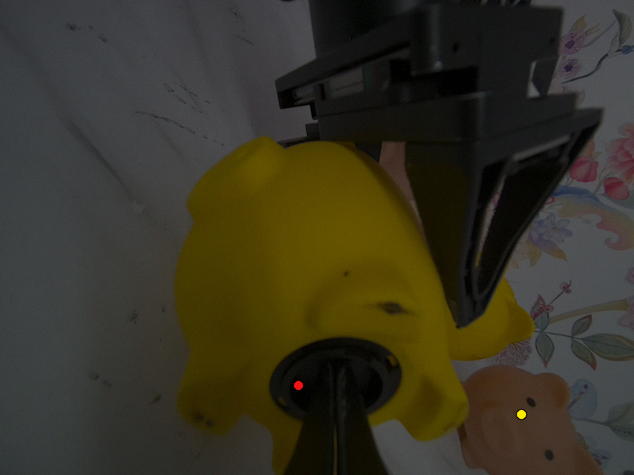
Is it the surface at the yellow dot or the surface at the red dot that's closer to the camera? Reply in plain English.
Comparing how far the surface at the yellow dot and the surface at the red dot are from the camera, the nearer is the surface at the red dot.
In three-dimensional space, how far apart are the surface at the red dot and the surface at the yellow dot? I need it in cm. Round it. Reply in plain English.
Taking depth into account, the surface at the red dot and the surface at the yellow dot are 28 cm apart.
